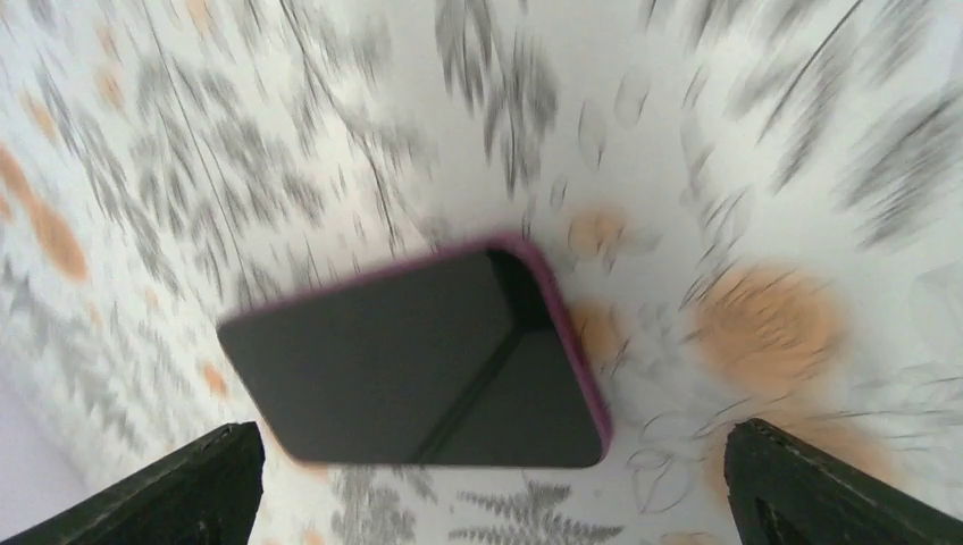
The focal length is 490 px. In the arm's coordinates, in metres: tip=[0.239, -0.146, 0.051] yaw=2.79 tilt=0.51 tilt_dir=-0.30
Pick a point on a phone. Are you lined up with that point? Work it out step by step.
Phone: at (416, 366)
Spot straight below the gripper: (568, 343)
Offset right in the picture ~ -0.049 m
Offset up in the picture ~ -0.023 m
Picture right, in the arm's axes = (cos(yaw), sin(yaw)) = (cos(2.79), sin(2.79)) = (-0.939, 0.344)
Picture up, in the arm's axes = (-sin(yaw), cos(yaw)) = (-0.344, -0.939)
Move = offset right * picture right + offset up * picture up = -0.049 * (-0.939, 0.344) + (-0.023) * (-0.344, -0.939) = (0.054, 0.005) m
Goal = tip + move = (0.239, -0.146) + (0.054, 0.005) = (0.293, -0.141) m
Distance to move = sqrt(0.054**2 + 0.005**2) = 0.054 m
Lined up (within 0.02 m)? 0.054 >= 0.02, so no
